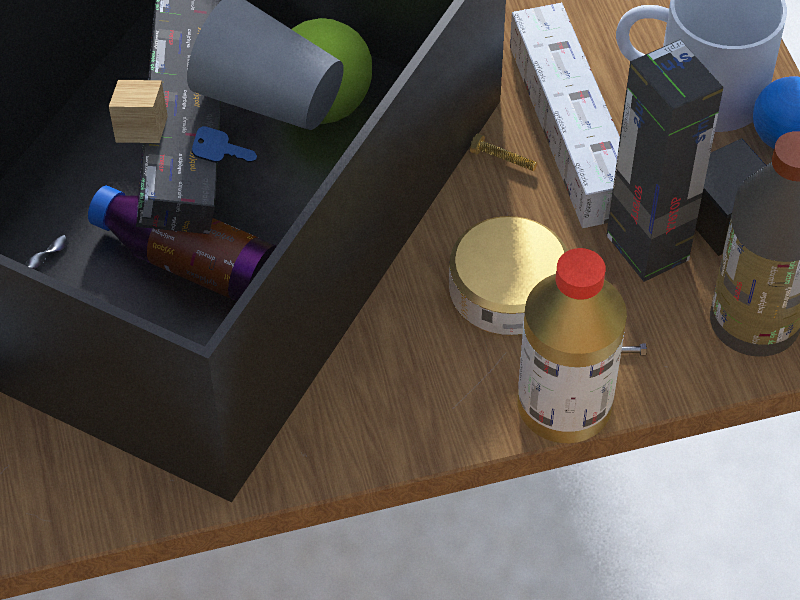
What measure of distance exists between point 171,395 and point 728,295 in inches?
15.17

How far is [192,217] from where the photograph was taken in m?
1.271

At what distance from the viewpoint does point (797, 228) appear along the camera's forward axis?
3.865 ft

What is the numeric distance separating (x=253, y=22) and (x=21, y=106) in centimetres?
21.7

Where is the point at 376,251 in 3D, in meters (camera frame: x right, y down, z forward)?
(-0.016, -0.034, 1.293)

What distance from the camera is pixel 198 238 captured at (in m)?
1.289

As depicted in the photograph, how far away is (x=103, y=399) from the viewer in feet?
3.934

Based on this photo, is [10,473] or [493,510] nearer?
[10,473]

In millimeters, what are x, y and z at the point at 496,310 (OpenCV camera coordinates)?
(66, 7, 1273)

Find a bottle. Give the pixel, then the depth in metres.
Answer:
(571, 350), 1.159 metres

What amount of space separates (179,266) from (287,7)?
0.890 ft

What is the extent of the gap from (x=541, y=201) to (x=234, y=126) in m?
0.242

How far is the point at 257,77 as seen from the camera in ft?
4.088

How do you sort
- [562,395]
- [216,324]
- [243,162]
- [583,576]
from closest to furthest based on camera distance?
[562,395], [216,324], [243,162], [583,576]

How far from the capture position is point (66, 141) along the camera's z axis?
1.402m

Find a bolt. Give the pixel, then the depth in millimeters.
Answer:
(500, 152), 1383 millimeters

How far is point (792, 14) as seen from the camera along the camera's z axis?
2.659 metres

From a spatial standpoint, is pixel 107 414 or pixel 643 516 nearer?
pixel 107 414

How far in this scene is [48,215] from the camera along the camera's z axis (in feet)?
4.463
